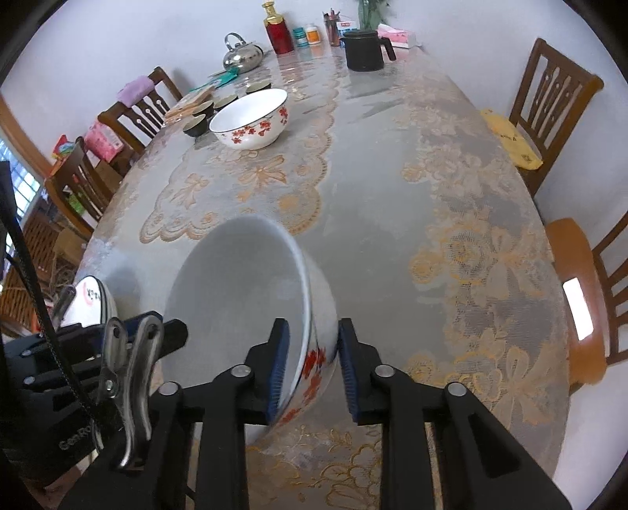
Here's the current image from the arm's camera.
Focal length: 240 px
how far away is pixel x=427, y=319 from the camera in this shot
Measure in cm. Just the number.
17.9
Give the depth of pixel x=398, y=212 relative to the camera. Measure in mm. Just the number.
231
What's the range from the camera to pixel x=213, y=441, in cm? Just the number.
4.6
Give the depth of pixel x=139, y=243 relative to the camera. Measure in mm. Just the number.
311
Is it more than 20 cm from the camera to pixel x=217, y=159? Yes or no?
yes
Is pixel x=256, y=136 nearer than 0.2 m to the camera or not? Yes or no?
no
